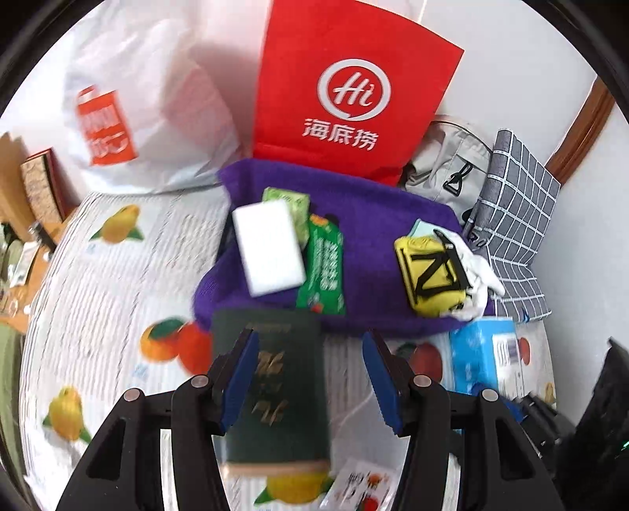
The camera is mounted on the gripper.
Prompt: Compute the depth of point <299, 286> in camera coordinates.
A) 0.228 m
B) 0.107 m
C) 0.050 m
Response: A

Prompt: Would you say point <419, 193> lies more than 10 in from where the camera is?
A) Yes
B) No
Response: A

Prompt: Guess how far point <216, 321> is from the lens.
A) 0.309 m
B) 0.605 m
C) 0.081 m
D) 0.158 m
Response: D

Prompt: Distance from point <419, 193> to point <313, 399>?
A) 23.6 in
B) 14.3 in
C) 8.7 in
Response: B

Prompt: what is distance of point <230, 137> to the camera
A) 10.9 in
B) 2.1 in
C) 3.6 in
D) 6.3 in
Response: A

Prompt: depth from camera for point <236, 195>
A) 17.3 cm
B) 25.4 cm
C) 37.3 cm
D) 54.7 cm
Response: B

